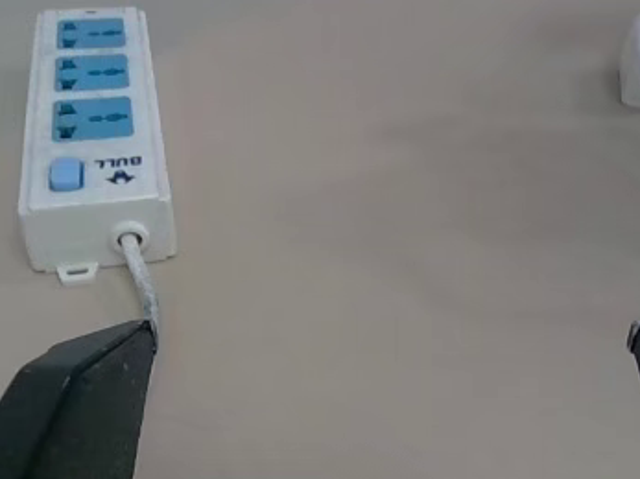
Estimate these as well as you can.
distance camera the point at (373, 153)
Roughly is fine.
~36 cm
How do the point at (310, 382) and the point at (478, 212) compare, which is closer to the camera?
The point at (310, 382)
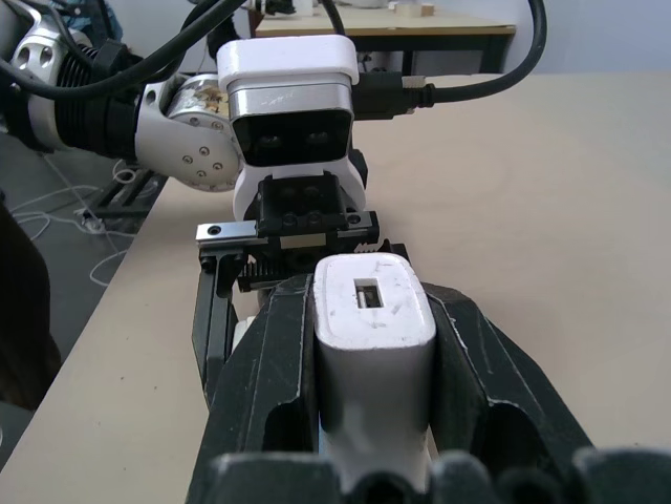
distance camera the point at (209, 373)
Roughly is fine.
~14 cm
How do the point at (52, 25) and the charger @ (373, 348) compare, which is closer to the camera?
The charger @ (373, 348)
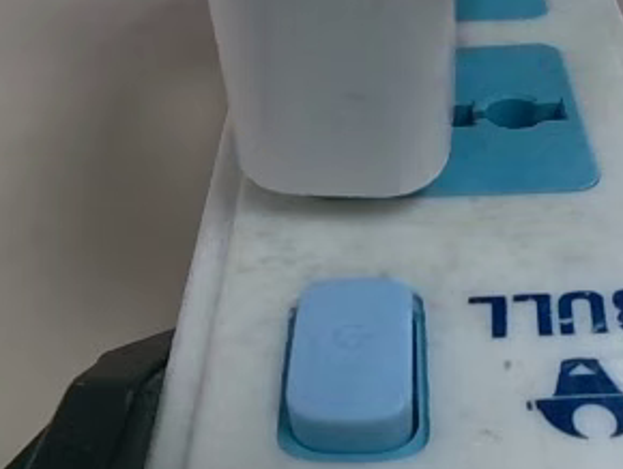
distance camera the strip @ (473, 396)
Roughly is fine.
~7 cm
